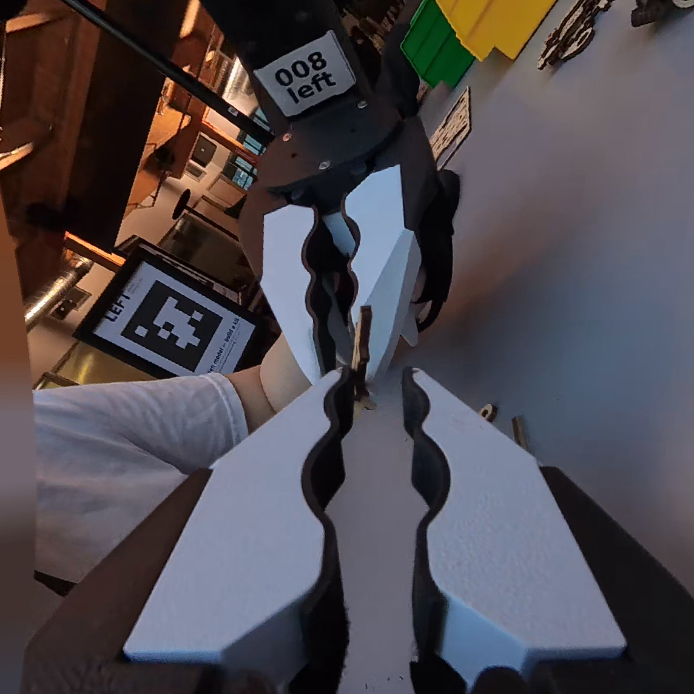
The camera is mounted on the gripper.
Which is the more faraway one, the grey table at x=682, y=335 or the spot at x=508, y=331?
The spot at x=508, y=331.
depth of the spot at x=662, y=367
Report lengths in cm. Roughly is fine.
15 centimeters.
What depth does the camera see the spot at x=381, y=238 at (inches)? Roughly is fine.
8 inches.
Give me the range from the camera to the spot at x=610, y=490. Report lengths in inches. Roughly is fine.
6 inches.
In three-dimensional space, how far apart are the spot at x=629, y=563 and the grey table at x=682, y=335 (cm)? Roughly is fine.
11 centimeters.
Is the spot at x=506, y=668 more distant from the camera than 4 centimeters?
Yes.
